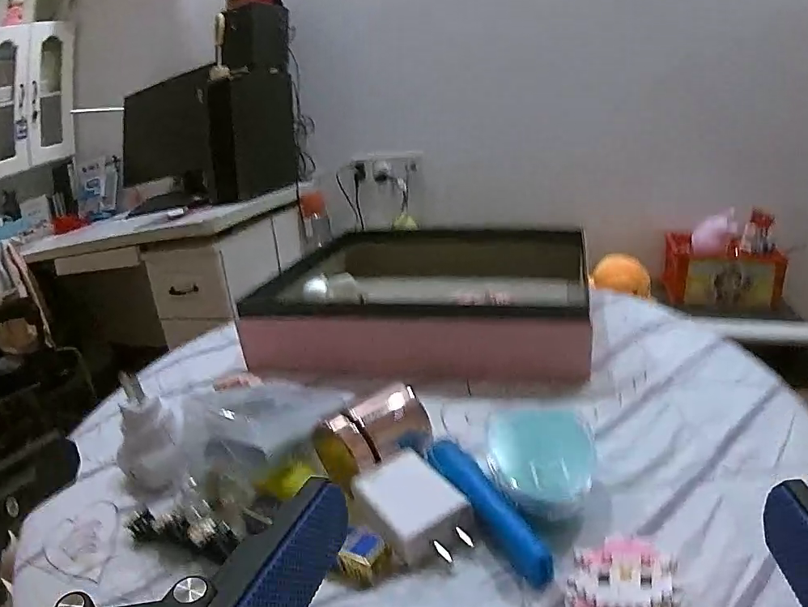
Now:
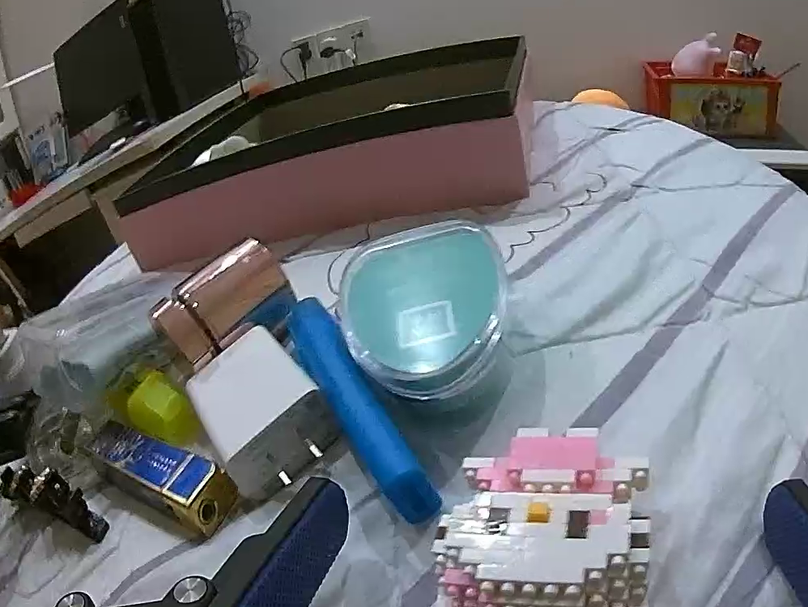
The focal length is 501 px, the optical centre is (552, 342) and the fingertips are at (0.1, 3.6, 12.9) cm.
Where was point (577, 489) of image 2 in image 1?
[642, 565]
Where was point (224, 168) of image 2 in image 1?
[349, 311]
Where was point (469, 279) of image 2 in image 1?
[574, 447]
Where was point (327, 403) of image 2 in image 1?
[474, 512]
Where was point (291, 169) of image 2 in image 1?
[409, 328]
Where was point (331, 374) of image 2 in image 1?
[482, 492]
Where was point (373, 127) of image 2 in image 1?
[484, 314]
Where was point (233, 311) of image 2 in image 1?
[388, 435]
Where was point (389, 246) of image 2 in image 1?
[515, 416]
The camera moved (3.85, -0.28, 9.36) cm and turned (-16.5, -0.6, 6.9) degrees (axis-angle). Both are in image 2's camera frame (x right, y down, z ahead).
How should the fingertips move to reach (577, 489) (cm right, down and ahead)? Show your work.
Same point in image 1: (642, 565)
Lens distortion: too large to triangulate
Depth by eye ≈ 10.3 cm
Right of the camera = (x − centre x) × depth ÷ focal length = (577 − 552) × 10.3 ÷ 501 = 0.5 cm
Down from the camera = (y − centre y) × depth ÷ focal length = (489 − 342) × 10.3 ÷ 501 = 3.0 cm
From the fingertips = (right, down, depth) − fingertips = (0.5, 3.0, 10.3) − (0.1, 3.6, 12.9) = (0.4, -0.6, -2.6) cm
Would closing now pinch that exact spot? maybe
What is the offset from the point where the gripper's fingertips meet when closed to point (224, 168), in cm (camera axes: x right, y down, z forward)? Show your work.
Same point in image 1: (349, 311)
Lens distortion: too large to triangulate
Depth by eye ≈ 22.1 cm
Right of the camera ≈ -18.1 cm
Down from the camera ≈ -9.6 cm
From the fingertips = (right, down, depth) − fingertips = (-18.1, -9.6, 22.1) − (0.1, 3.6, 12.9) = (-18.2, -13.2, 9.2) cm
Would closing now pinch that exact spot? no
